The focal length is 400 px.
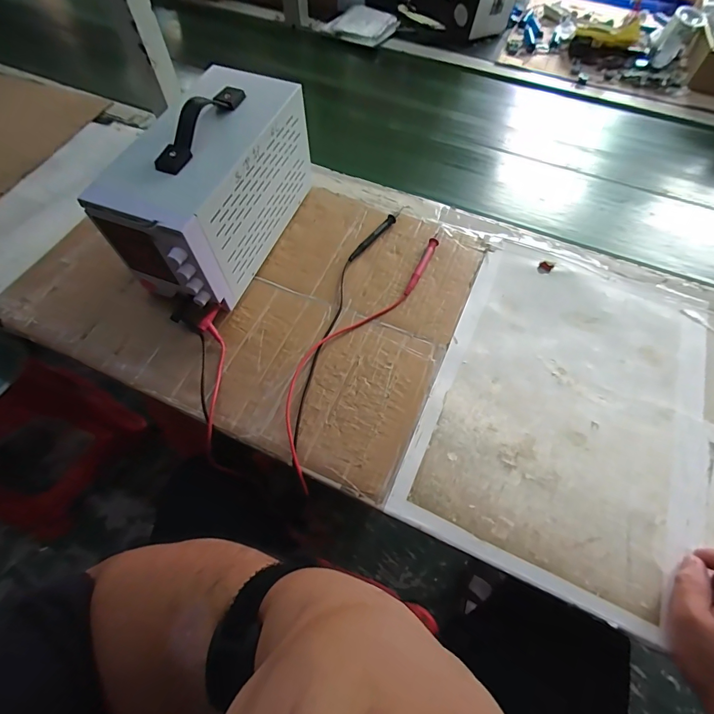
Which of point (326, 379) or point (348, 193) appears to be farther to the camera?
point (348, 193)

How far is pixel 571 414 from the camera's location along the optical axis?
44.3 cm

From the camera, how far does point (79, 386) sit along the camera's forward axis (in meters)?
1.274

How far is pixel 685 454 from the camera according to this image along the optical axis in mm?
422

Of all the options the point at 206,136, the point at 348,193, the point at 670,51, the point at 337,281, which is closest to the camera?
the point at 206,136

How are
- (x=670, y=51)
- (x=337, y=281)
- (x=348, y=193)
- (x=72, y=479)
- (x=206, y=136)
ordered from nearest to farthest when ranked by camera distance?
(x=206, y=136)
(x=337, y=281)
(x=348, y=193)
(x=670, y=51)
(x=72, y=479)

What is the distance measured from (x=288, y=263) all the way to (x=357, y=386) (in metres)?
0.209

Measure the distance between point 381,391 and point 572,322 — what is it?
0.262m

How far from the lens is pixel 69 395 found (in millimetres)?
1279

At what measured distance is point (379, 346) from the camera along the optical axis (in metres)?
0.483

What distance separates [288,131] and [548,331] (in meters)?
0.408

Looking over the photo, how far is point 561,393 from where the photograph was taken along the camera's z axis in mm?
455

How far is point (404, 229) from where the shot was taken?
1.880ft

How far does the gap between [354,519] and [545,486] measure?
0.764 meters

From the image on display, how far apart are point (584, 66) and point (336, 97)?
1.770 feet

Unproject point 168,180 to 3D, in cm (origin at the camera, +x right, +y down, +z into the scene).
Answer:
(-19.0, -17.8, 39.9)

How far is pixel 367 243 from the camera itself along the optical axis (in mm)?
561

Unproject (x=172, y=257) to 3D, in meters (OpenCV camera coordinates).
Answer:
(-0.181, -0.098, 0.389)

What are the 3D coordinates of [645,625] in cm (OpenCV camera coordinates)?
(25.5, 23.8, 35.0)

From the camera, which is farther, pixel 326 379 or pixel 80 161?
pixel 80 161

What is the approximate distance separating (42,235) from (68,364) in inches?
29.83

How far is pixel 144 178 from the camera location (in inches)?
15.77

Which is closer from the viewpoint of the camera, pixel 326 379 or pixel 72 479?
pixel 326 379
